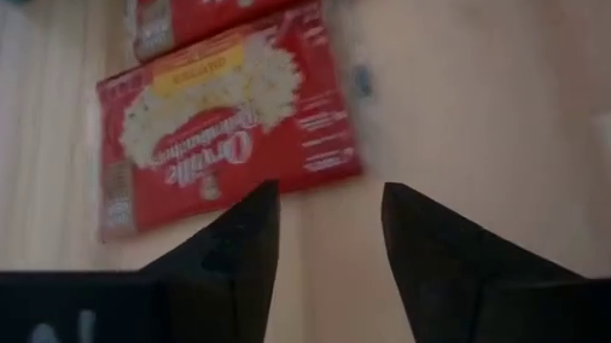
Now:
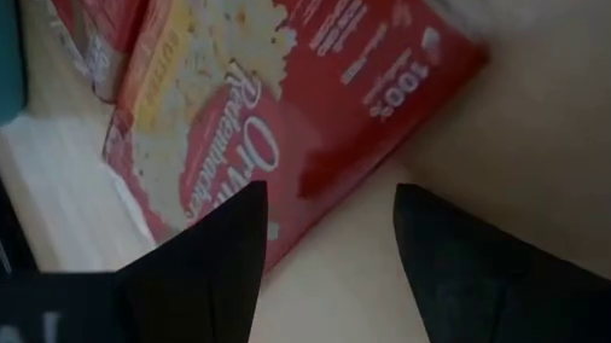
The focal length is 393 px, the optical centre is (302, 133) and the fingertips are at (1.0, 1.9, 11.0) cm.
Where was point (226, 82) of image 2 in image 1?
[237, 107]
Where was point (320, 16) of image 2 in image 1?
[311, 112]
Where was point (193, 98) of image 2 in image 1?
[209, 100]
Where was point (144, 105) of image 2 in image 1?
[168, 80]
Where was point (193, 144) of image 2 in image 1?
[191, 123]
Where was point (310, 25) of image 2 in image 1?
[304, 113]
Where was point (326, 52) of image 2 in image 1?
[304, 128]
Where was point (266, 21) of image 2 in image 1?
[283, 95]
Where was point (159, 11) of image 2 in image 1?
[222, 44]
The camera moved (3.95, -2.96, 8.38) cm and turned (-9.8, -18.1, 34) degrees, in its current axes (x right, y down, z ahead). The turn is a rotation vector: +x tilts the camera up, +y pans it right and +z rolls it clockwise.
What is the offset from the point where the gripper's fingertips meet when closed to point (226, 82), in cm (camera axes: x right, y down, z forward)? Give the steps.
In image 1: (237, 107)
Lens distortion: small
Without the rotation = (237, 107) rotated by (9.8, 18.1, -34) degrees = (332, 47)
Disparity in x = 332 - 226 = 106 px
Pixels from centre = 332 - 302 = 30 px
Depth = (focal length * move right - pixels from centre * move ahead) / disparity = (393 * 3.95 - 30 * 8.38) / 106 = (1552.35 - 251.4) / 106 = 1300.95 / 106 = 12.3 cm
Right of the camera = (x - centre x) * depth / focal length = (226 - 302) * 12.3 / 393 = -2.4 cm
Down from the camera = (y - centre y) * depth / focal length = (82 - 133) * 12.3 / 393 = -1.6 cm
From the fingertips = (right, down, depth) - fingertips = (-2.4, -1.6, 12.3) - (1.0, 1.9, 11.0) = (-3.4, -3.5, 1.3) cm
Between the fingers? no
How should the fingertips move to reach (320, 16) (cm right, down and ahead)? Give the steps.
In image 1: (311, 112)
Lens distortion: small
Without the rotation = (311, 112) rotated by (9.8, 18.1, -34) degrees = (399, 4)
Disparity in x = 399 - 320 = 79 px
Pixels from centre = 399 - 302 = 97 px
Depth = (focal length * move right - pixels from centre * move ahead) / disparity = (393 * 3.95 - 97 * 8.38) / 79 = (1552.35 - 812.86) / 79 = 739.49 / 79 = 9.4 cm
Right of the camera = (x - centre x) * depth / focal length = (320 - 302) * 9.4 / 393 = 0.4 cm
Down from the camera = (y - centre y) * depth / focal length = (16 - 133) * 9.4 / 393 = -2.8 cm
From the fingertips = (right, down, depth) - fingertips = (0.4, -2.8, 9.4) - (1.0, 1.9, 11.0) = (-0.6, -4.7, -1.6) cm
Between the fingers? no
